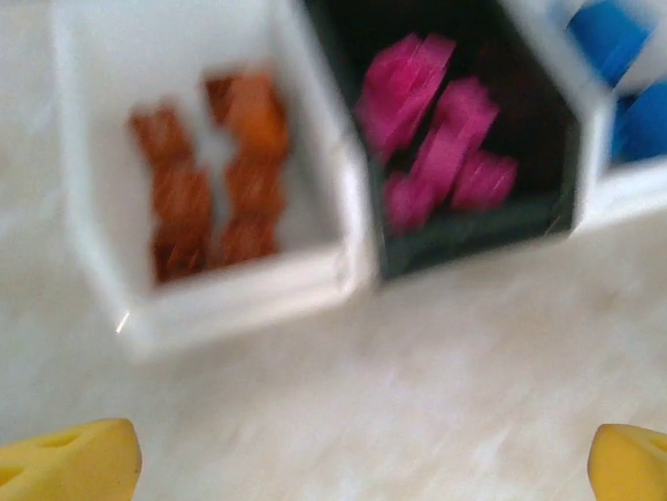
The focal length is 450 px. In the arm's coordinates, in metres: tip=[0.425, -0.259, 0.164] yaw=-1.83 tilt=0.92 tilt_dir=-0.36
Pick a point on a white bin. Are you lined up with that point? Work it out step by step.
White bin: pixel (127, 52)
Going straight down, the gripper lands at: (326, 479)
Gap right in the image ≈ -0.124 m
Gap up in the image ≈ 0.215 m
Image right, in the arm's axes = (cos(yaw), sin(yaw)) = (cos(-1.83), sin(-1.83)) = (-0.256, -0.967)
Image up, in the arm's axes = (-sin(yaw), cos(yaw)) = (0.967, -0.256)
Move = gap right × image right + gap up × image up = -0.124 × (-0.256, -0.967) + 0.215 × (0.967, -0.256) = (0.240, 0.065) m
Goal = tip + move = (0.425, -0.259) + (0.240, 0.065) = (0.665, -0.194) m
Length of the move = √(0.240² + 0.065²) = 0.249 m
Lined up (within 0.02 m)? 0.249 ≥ 0.02, so no
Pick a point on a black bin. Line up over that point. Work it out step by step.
Black bin: pixel (535, 129)
Going straight down, the gripper lands at: (326, 479)
Gap right in the image ≈ 0.107 m
Gap up in the image ≈ 0.177 m
Image right, in the arm's axes = (cos(yaw), sin(yaw)) = (cos(-1.83), sin(-1.83)) = (-0.256, -0.967)
Image up, in the arm's axes = (-sin(yaw), cos(yaw)) = (0.967, -0.256)
Move = gap right × image right + gap up × image up = 0.107 × (-0.256, -0.967) + 0.177 × (0.967, -0.256) = (0.144, -0.149) m
Goal = tip + move = (0.425, -0.259) + (0.144, -0.149) = (0.569, -0.408) m
Length of the move = √(0.144² + (-0.149)²) = 0.207 m
Lined up already (within 0.02 m)? 0.207 ≥ 0.02, so no
